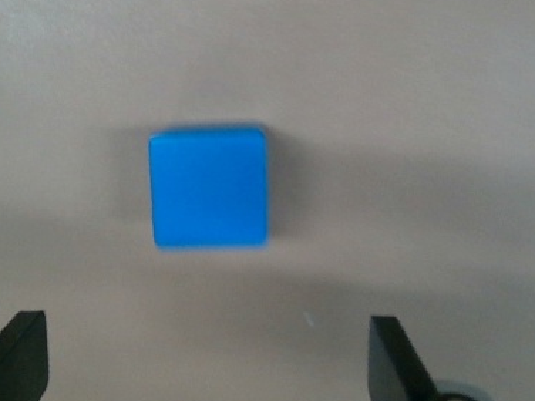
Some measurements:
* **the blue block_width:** 0.048m
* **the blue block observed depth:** 0.228m
